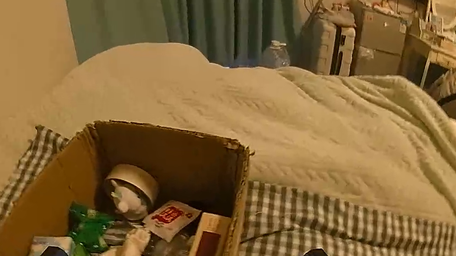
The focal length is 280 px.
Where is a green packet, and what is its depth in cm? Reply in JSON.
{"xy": [87, 222], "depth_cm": 34.2}
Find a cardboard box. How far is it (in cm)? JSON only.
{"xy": [122, 250], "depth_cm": 30.5}
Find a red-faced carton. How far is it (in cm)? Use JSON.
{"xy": [207, 252], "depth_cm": 24.8}
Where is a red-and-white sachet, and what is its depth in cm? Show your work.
Position in the image: (171, 216)
Edge pixels: (153, 234), (187, 204)
Apparent span = √((187 − 153)² + (234 − 204)²) = 45 px
Physical span ≈ 5.9 cm
Depth = focal length × physical span ÷ apparent span = 280 × 5.9 ÷ 45 = 36.7 cm
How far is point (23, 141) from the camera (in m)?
0.453
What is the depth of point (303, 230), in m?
0.389
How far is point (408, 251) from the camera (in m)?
0.343
